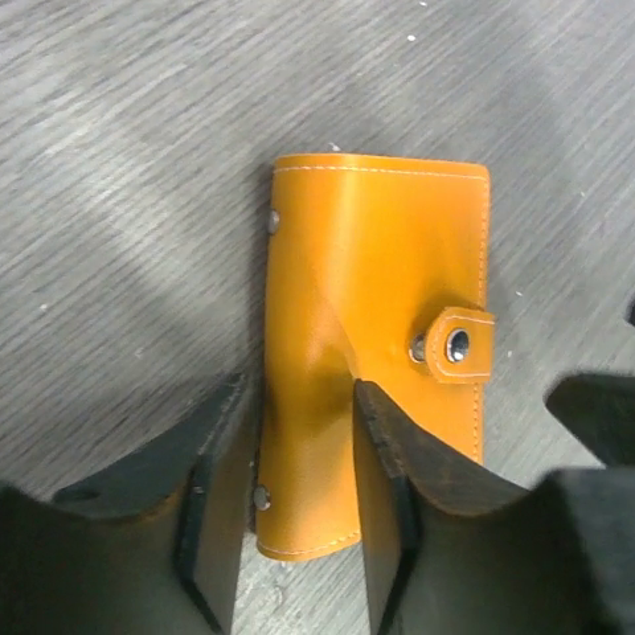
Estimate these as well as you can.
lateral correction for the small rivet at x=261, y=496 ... left by 1.0 cm
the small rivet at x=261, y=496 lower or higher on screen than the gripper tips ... lower
